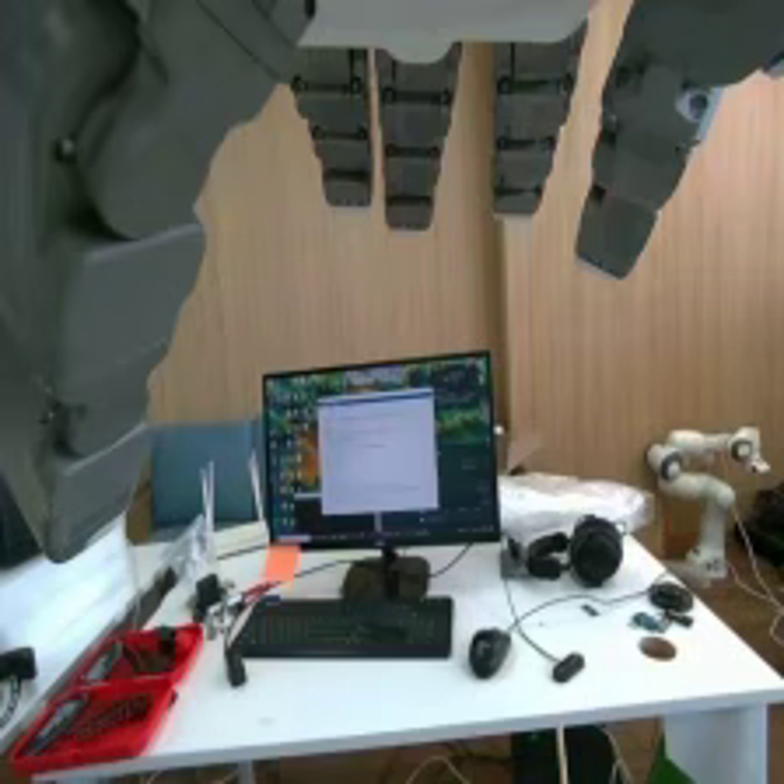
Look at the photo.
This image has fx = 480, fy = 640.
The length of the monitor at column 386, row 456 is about 0.526 metres.
